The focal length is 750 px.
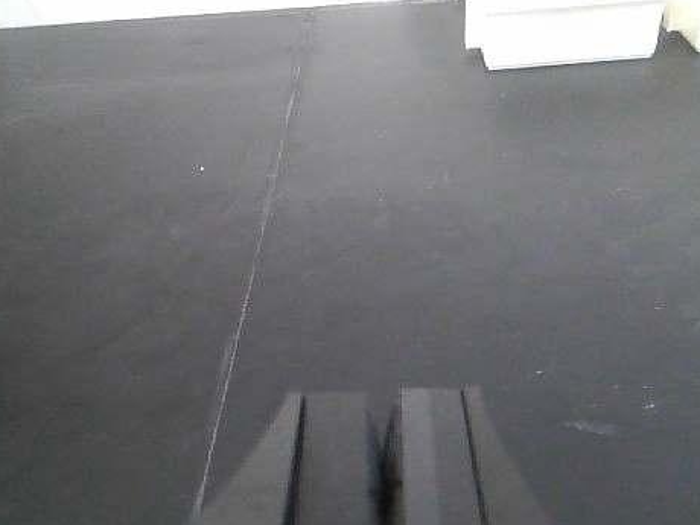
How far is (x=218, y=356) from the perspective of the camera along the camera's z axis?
345 millimetres

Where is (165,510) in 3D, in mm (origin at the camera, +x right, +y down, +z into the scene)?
(-67, 91, 281)

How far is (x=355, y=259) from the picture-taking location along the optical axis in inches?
15.59

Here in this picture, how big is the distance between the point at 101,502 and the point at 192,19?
579 mm

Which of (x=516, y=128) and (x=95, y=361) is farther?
(x=516, y=128)

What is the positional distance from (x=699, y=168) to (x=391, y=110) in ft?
0.699

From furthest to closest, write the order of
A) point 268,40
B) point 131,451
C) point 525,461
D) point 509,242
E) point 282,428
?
point 268,40
point 509,242
point 131,451
point 525,461
point 282,428

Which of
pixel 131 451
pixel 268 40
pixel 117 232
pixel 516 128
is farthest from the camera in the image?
pixel 268 40

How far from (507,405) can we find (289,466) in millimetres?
226

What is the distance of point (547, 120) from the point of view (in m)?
0.505

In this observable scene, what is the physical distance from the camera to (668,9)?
594mm

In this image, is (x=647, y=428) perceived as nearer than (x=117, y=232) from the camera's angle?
Yes

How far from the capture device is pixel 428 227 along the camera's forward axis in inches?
16.28

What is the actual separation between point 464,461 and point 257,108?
0.502m

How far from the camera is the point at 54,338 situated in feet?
1.206

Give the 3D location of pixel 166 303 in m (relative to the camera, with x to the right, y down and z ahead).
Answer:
(-0.092, 0.020, 0.381)

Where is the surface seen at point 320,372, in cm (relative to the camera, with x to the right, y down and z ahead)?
(-1.3, 4.8, 33.1)

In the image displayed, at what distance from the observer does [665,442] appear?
0.922 ft

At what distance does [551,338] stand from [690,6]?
374mm

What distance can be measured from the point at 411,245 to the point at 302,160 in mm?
127

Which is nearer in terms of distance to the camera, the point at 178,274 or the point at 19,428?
the point at 19,428

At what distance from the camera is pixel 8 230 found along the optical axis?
45.3 cm

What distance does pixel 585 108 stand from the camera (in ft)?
1.681
